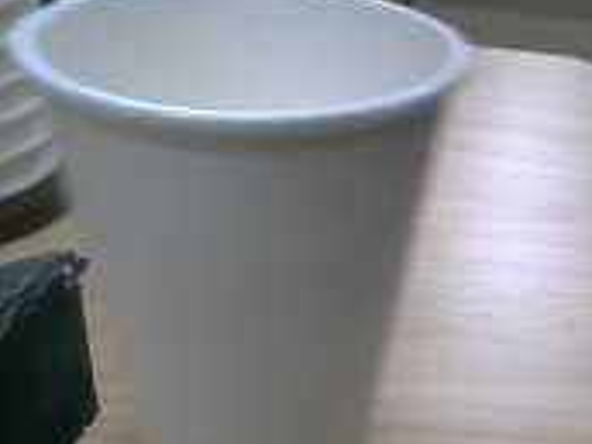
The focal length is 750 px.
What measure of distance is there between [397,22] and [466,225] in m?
0.150

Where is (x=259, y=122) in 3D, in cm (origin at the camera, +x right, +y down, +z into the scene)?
(-0.5, -1.5, 11.6)

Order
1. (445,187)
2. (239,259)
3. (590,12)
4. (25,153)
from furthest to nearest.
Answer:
(590,12), (445,187), (25,153), (239,259)

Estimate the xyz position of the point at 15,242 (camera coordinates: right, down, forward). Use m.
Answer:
(-0.102, 0.008, 0.289)

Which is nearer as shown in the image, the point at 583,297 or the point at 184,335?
the point at 184,335

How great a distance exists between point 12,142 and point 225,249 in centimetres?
17.9

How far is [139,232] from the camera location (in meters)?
0.139

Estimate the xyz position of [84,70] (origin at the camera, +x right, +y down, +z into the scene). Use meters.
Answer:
(-0.045, -0.033, 0.170)

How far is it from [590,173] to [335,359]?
0.799ft

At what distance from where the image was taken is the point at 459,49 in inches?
5.84

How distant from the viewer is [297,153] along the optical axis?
121 millimetres

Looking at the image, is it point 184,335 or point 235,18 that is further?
point 235,18

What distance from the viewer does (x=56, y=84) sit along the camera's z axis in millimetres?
128

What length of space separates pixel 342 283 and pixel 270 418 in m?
0.040

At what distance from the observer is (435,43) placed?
160 millimetres

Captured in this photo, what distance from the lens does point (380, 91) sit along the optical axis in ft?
0.595

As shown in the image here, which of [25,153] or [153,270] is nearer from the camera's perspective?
[153,270]

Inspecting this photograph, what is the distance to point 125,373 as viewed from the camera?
180mm

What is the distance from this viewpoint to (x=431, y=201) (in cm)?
32.8

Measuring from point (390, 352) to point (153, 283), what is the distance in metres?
0.111

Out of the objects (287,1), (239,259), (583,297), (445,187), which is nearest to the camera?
(239,259)

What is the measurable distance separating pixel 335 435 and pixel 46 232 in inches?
6.36

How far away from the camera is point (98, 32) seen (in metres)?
0.173
